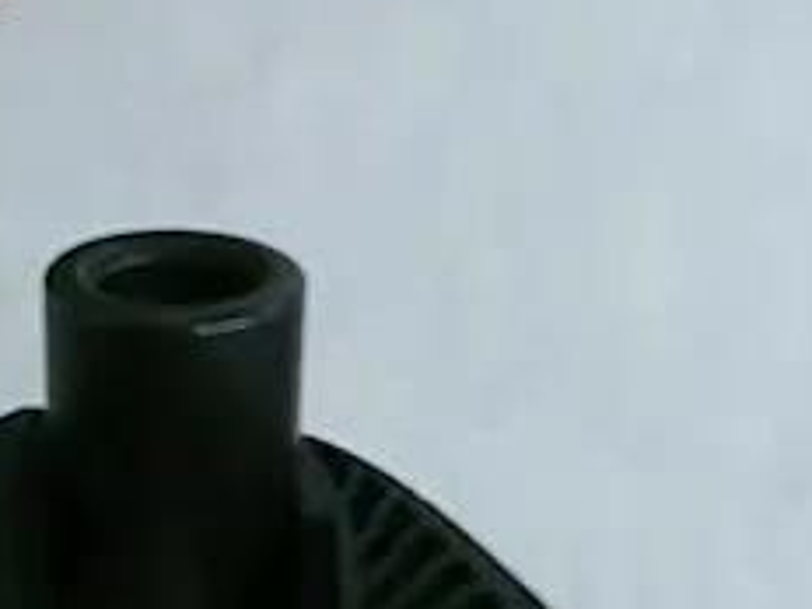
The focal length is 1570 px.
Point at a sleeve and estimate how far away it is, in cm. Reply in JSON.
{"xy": [169, 372], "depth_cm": 12.0}
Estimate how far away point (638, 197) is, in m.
0.248
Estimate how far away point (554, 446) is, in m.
0.240
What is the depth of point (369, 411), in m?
0.235
